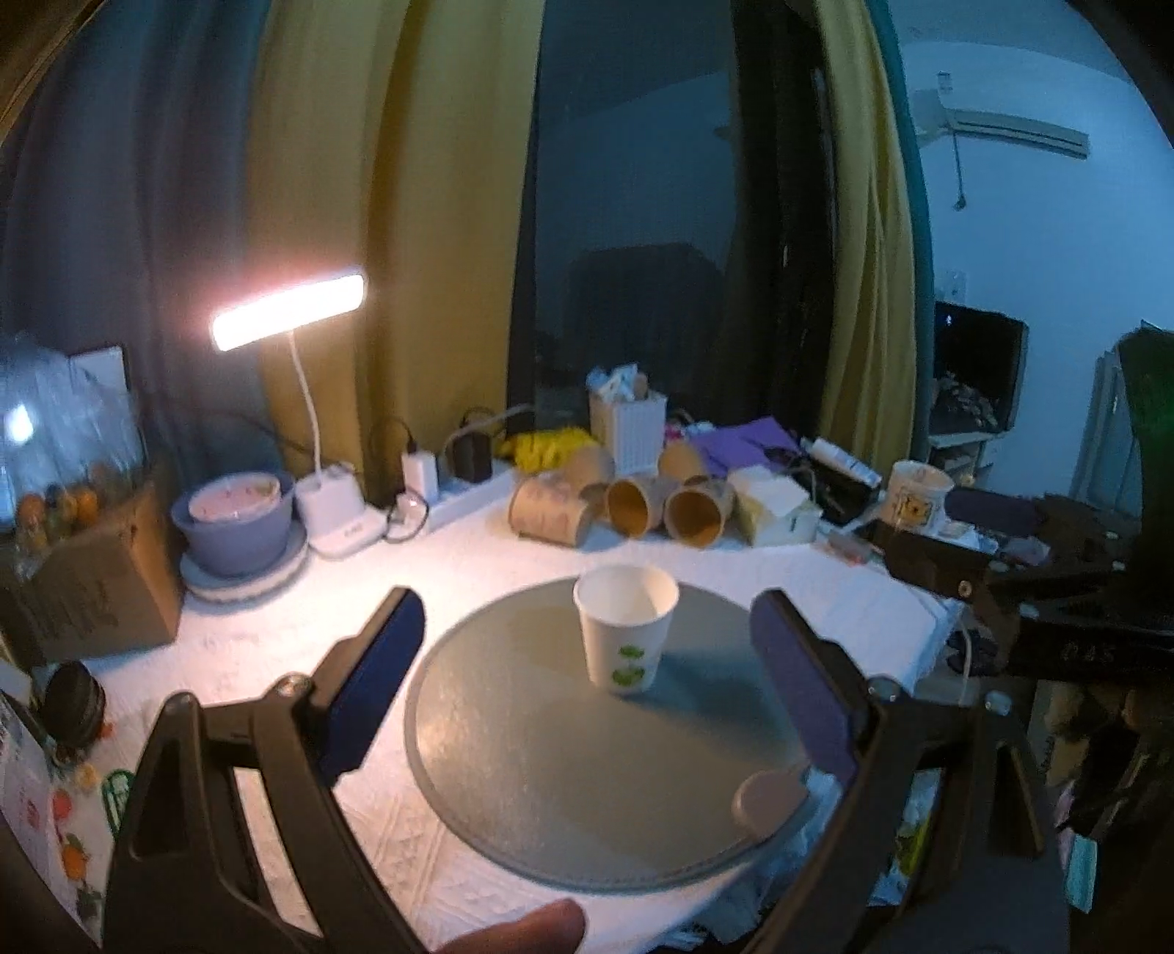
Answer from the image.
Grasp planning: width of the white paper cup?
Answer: 5.9 cm
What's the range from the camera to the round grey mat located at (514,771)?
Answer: 24.4 cm
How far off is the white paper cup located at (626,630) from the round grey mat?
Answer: 12.2 cm
